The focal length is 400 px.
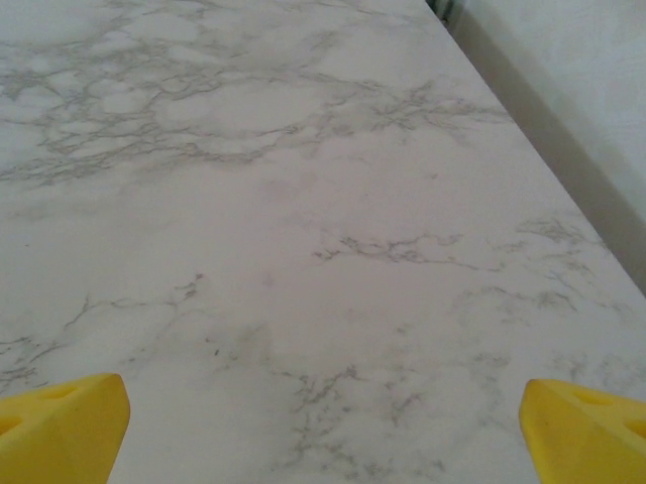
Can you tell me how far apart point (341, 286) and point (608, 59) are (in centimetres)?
29.1

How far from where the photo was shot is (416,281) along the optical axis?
9.06 inches

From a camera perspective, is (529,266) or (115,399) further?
(529,266)

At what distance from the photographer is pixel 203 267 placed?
0.213 m

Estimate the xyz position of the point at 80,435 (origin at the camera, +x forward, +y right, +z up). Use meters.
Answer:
(0.078, -0.048, -0.038)

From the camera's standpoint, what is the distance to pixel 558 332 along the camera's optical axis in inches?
8.94

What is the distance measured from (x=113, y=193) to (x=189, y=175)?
4.4cm

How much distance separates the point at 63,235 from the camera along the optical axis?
0.210m

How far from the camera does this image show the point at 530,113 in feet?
1.284

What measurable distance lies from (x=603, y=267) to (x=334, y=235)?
0.181m

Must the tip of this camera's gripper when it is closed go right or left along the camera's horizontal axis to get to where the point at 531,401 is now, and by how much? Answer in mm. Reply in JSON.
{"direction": "right", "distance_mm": 47}

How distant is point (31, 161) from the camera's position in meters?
0.233

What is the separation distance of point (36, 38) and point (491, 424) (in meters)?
0.395

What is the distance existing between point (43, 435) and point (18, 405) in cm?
1.1

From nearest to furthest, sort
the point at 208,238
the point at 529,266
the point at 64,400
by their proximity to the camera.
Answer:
the point at 64,400
the point at 208,238
the point at 529,266

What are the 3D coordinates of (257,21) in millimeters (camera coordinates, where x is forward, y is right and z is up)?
(355, -58, 202)

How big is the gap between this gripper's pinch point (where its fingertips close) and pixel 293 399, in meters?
0.098

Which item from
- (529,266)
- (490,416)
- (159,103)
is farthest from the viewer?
(159,103)

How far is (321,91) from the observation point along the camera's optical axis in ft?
1.031

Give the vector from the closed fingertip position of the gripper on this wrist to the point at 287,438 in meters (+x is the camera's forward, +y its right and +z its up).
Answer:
(0.081, -0.016, -0.049)

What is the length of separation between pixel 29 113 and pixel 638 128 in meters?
0.431

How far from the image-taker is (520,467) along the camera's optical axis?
183 millimetres

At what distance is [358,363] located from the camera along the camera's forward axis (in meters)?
0.198

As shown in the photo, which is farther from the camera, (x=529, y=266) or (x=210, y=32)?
(x=210, y=32)

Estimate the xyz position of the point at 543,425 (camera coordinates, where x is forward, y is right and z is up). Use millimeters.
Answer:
(86, 48, -39)

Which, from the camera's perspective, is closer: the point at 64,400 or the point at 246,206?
the point at 64,400

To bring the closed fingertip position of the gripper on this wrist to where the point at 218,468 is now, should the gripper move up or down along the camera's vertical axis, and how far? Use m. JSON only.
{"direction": "down", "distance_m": 0.057}
